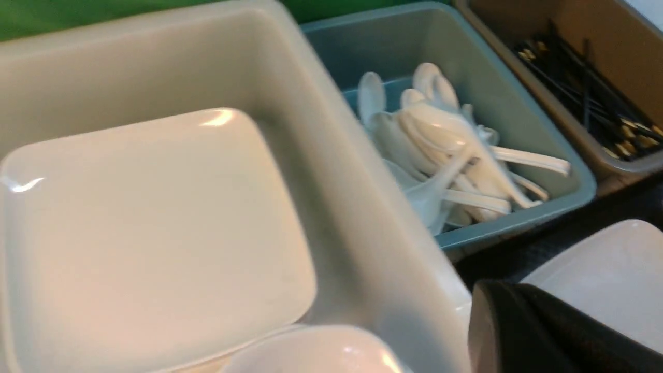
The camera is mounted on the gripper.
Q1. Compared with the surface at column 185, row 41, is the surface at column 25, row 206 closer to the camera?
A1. yes

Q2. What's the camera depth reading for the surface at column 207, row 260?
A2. about 39.5 centimetres

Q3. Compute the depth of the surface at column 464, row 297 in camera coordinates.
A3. about 32.3 centimetres

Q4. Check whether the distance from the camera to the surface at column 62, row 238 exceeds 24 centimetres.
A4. yes

